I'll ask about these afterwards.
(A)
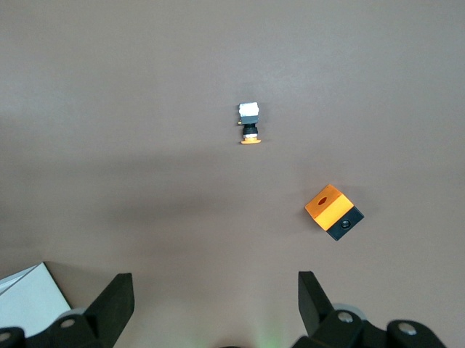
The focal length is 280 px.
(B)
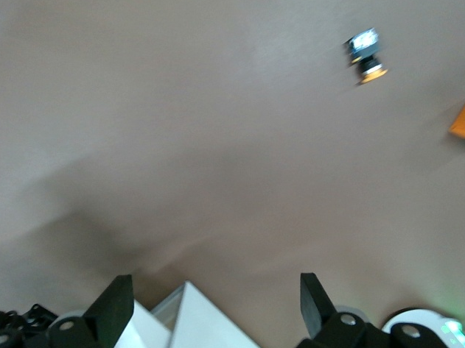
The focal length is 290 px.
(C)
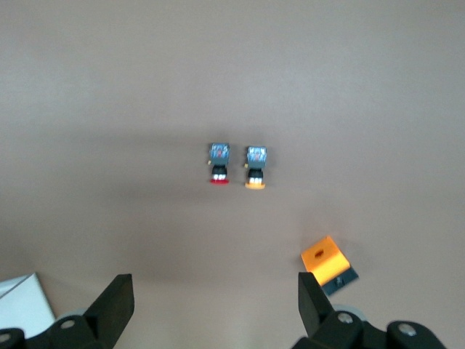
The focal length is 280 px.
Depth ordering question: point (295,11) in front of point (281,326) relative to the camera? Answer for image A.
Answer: Yes.
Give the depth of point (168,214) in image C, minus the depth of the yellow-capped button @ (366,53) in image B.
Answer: 12.1 centimetres.
